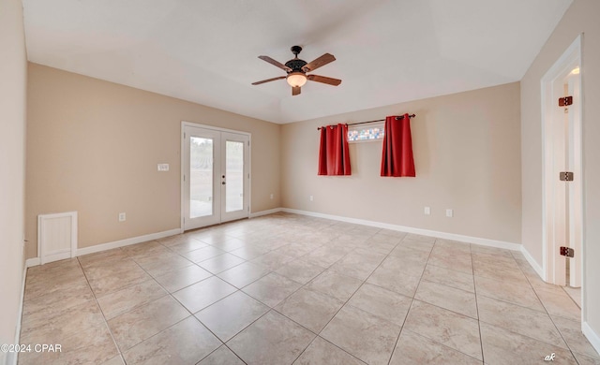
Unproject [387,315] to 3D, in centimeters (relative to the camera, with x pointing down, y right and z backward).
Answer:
(113, 74, -181)

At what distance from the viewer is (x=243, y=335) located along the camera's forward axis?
5.21 ft

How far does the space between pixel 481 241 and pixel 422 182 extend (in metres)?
1.29

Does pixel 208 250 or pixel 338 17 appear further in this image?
pixel 208 250

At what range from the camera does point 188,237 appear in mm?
3928

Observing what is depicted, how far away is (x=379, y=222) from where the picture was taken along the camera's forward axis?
15.0 feet

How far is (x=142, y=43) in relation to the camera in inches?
109

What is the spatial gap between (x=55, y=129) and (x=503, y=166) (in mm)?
6436

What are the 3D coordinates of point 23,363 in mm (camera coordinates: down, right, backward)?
(1139, -1734, -1348)

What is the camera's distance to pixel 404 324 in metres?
1.71

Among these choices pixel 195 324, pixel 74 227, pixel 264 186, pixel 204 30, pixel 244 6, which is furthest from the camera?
pixel 264 186

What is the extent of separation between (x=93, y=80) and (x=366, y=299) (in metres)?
4.63

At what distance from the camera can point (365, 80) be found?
3805mm

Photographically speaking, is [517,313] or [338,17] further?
[338,17]

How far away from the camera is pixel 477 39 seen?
8.29 ft

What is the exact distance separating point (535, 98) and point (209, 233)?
5.28m

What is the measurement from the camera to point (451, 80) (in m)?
3.44

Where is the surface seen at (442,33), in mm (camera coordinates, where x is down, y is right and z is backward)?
(-1758, 1681, -2523)

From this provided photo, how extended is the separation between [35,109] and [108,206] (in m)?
1.47

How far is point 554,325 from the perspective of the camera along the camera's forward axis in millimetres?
1679

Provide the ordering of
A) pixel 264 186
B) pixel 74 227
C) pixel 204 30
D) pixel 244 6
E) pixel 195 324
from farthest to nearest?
pixel 264 186
pixel 74 227
pixel 204 30
pixel 244 6
pixel 195 324

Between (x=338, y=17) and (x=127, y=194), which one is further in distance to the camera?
(x=127, y=194)

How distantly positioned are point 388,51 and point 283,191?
4.29 metres
